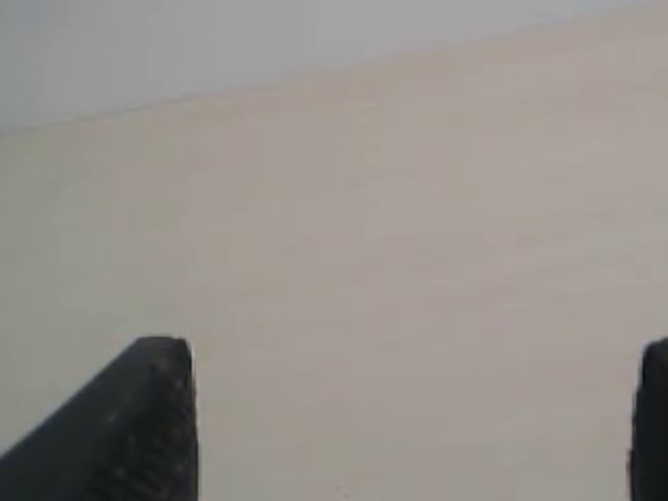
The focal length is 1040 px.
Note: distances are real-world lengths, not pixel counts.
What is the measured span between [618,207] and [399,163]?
0.404ft

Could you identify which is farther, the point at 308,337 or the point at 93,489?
the point at 308,337

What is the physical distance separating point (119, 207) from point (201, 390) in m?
0.167

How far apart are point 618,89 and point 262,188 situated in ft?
0.675

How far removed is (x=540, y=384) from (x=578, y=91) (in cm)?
23.6

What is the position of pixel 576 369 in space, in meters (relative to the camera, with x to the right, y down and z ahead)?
(0.091, 0.045, 0.395)

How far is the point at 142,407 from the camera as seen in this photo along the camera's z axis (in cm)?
10.2

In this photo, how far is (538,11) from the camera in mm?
646

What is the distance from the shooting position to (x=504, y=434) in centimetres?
37.6

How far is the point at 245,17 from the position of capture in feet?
2.063

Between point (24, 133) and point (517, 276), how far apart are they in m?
0.353

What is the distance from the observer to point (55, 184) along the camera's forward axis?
595 millimetres

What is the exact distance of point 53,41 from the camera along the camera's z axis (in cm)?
62.6

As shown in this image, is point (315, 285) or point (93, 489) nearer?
point (93, 489)

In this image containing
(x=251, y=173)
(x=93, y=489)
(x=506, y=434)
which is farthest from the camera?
(x=251, y=173)

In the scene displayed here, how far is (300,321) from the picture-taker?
0.451m

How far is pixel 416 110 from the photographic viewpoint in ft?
1.937

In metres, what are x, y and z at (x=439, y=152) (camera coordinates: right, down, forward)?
(0.056, -0.051, 0.545)

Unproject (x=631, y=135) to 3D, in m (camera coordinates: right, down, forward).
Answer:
(0.153, -0.058, 0.523)

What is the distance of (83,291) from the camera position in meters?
0.500

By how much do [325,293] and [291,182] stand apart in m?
0.104

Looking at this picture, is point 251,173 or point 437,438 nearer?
point 437,438

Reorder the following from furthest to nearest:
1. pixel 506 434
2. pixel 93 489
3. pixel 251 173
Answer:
pixel 251 173
pixel 506 434
pixel 93 489
